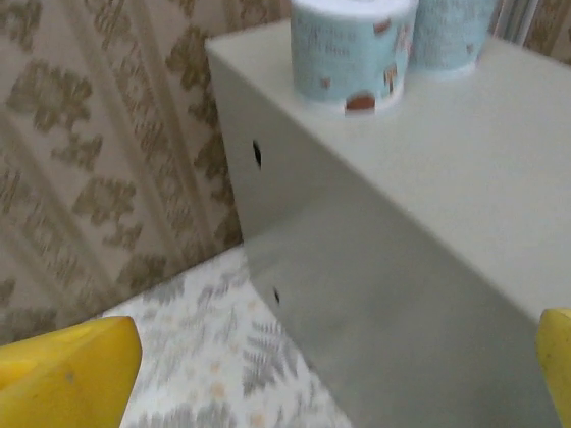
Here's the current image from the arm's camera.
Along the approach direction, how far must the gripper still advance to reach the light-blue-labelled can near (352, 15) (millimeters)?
153 mm or so.
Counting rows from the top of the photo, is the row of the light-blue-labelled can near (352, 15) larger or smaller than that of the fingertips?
The row number is smaller for the light-blue-labelled can near (352, 15).
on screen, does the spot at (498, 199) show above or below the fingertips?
In the picture, the spot at (498, 199) is above the fingertips.
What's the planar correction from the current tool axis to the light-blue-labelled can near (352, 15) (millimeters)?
Approximately 9 mm to the right and 62 mm up.
